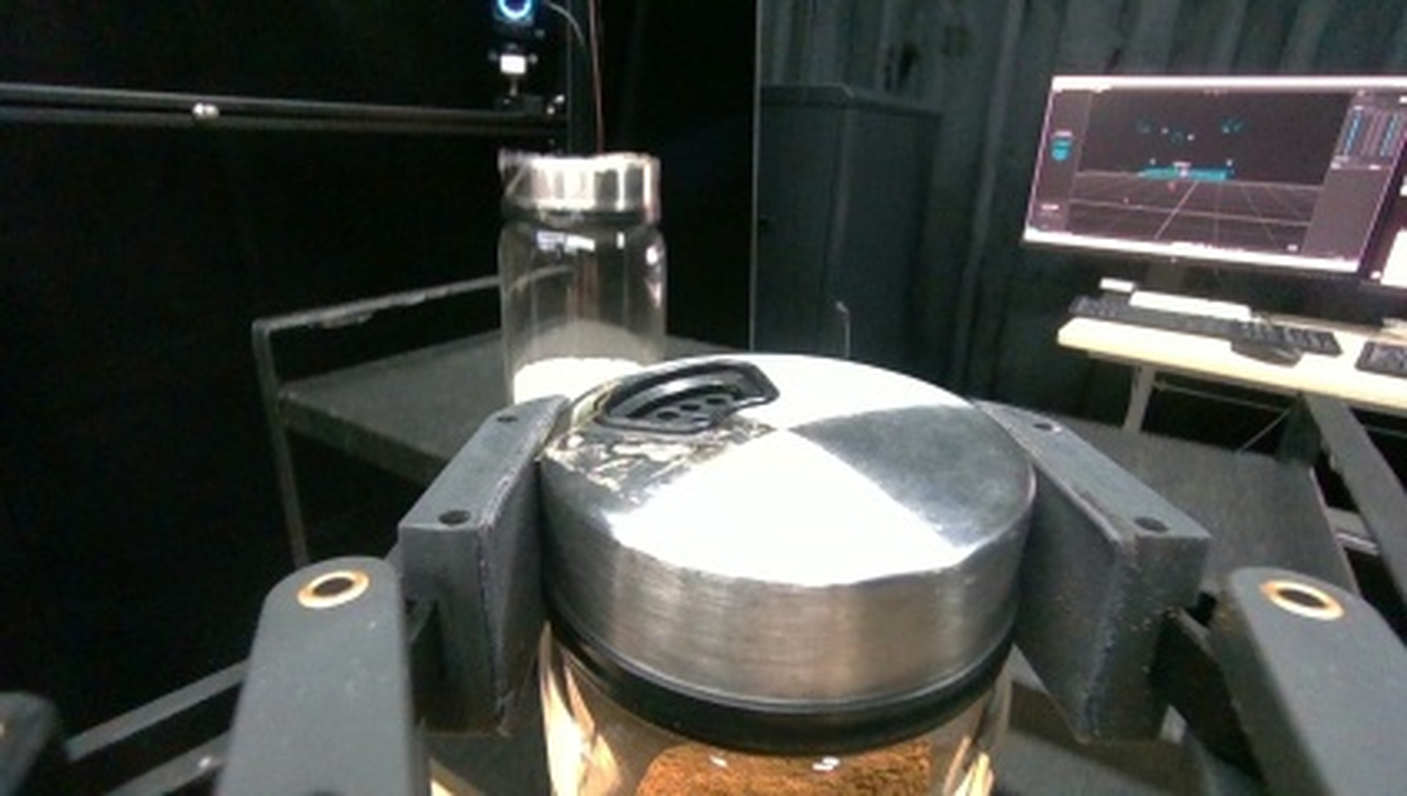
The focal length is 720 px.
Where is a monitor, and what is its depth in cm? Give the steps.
Location: (1199, 170)
Edge pixels: (1207, 261), (1224, 79)
Apparent size = sqrt((1224 - 1207)**2 + (261 - 79)**2) = 183 px
Real size ~ 33.8 cm
Depth = focal length * real size / apparent size = 720 * 33.8 / 183 = 133.0 cm
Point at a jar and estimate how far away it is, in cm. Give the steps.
Location: (579, 240)
Edge pixels: (502, 276), (662, 276)
Apparent size = 662 - 502 = 160 px
Real size ~ 5.2 cm
Depth = focal length * real size / apparent size = 720 * 5.2 / 160 = 23.4 cm
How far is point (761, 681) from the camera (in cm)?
6.5
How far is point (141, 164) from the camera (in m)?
0.873
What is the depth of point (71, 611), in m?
0.923
